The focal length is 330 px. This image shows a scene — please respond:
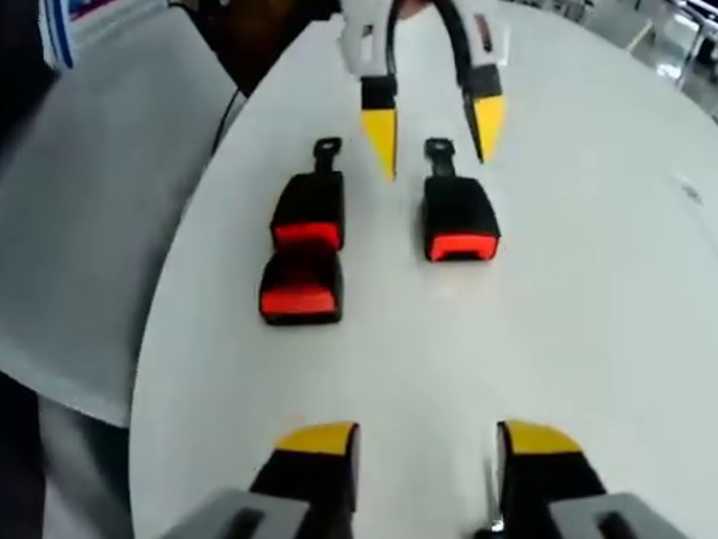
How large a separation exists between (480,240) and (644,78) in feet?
3.281

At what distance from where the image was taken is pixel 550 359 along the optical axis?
18.1 cm

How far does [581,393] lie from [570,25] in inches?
63.62

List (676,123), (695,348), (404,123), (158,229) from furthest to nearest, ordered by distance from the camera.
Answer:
(676,123) > (404,123) > (158,229) > (695,348)

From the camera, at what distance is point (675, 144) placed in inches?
13.76

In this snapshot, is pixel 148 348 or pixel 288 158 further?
pixel 288 158

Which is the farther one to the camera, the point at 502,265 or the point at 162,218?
the point at 162,218

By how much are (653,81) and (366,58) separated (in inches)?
42.43

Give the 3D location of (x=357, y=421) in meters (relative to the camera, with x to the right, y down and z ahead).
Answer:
(-0.003, 0.085, 0.173)

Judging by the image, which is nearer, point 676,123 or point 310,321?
point 310,321

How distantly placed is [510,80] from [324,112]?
314 millimetres

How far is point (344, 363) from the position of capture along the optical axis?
19.4 cm

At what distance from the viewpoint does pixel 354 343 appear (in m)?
0.200

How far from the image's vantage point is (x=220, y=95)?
377 mm

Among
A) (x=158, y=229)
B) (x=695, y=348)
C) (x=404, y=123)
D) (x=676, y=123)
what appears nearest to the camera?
(x=695, y=348)

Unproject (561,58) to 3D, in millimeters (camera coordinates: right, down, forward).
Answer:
(450, -513, 551)

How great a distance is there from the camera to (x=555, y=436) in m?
0.082

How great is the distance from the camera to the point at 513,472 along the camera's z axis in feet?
0.232

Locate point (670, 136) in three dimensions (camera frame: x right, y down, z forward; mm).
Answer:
(560, -262, 365)

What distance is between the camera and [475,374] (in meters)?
0.182

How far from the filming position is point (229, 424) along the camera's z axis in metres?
0.175

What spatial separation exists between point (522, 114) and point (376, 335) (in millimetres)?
354

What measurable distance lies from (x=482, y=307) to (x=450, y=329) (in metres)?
0.028
